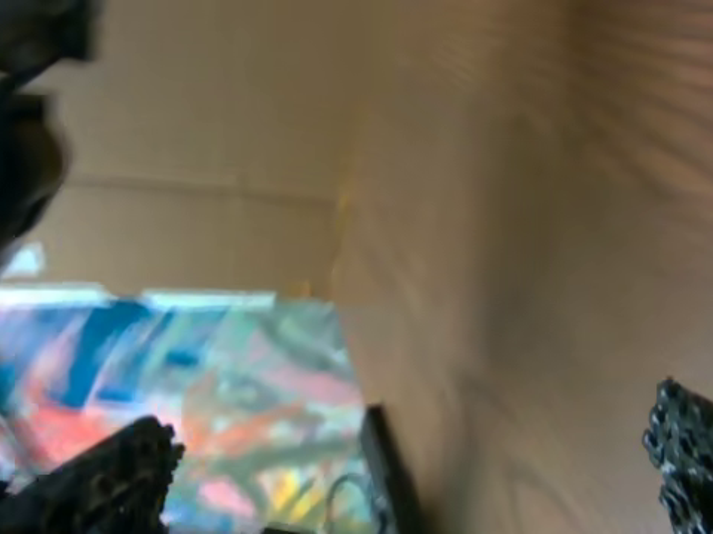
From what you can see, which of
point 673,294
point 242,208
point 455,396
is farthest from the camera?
point 242,208

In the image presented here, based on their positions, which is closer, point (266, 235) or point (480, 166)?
point (480, 166)

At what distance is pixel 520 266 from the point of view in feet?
1.090

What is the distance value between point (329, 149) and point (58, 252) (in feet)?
1.553

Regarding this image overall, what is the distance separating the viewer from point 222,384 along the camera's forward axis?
103.8cm

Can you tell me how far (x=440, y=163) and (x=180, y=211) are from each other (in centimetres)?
51.0

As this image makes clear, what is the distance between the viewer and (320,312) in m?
0.994

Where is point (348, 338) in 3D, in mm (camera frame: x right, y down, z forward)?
(-12, 116, 785)

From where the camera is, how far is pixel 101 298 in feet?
2.899

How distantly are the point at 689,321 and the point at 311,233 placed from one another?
0.718m

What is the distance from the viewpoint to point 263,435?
1134 mm

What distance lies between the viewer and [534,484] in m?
0.308

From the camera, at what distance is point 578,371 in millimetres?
272

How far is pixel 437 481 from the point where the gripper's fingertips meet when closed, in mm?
397

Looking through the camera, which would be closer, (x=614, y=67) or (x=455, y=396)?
(x=614, y=67)

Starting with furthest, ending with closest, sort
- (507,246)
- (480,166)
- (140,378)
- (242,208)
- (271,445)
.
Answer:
(271,445) > (140,378) > (242,208) > (480,166) > (507,246)

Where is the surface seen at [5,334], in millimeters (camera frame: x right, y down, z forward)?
(-618, 119, 891)

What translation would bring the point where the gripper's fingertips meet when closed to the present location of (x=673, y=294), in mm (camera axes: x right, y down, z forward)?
(141, -22, 118)

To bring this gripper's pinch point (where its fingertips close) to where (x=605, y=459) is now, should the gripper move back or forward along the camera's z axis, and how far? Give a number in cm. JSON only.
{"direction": "forward", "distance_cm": 15.4}

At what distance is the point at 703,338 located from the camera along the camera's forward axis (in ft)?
0.650

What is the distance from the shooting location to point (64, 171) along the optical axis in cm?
28.9

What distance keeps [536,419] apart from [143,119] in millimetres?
692

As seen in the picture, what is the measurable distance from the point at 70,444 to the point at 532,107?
1109 mm

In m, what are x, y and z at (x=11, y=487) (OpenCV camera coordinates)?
(-0.245, 0.157, 0.360)

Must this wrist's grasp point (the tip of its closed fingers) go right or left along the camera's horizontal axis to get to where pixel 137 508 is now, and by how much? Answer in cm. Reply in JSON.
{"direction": "left", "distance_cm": 4.5}

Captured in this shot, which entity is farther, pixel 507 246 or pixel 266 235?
pixel 266 235

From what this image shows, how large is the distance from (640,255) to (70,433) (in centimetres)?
112.4
